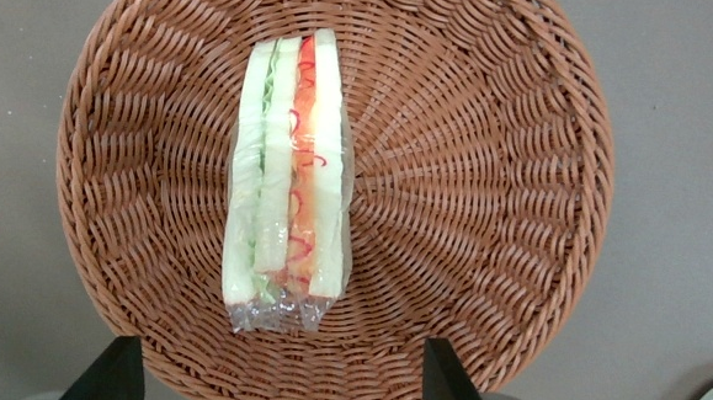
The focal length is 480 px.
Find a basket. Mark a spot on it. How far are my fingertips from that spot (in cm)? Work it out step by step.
Where the fingertips would meet: at (286, 345), depth ≈ 16.3 cm
Basket: at (479, 160), depth ≈ 28.2 cm
Ahead = object depth - fingertip depth = 28.2 - 16.3 = 11.9 cm
Right of the fingertips ≈ 10.5 cm
Down from the fingertips ≈ -7.1 cm
Straight-line distance = sqrt(ahead^2 + right^2 + down^2) = sqrt(11.9^2 + 10.5^2 + (-7.1)^2) = 17.4 cm
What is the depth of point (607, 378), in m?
0.326
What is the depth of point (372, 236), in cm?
29.4
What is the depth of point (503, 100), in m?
0.275
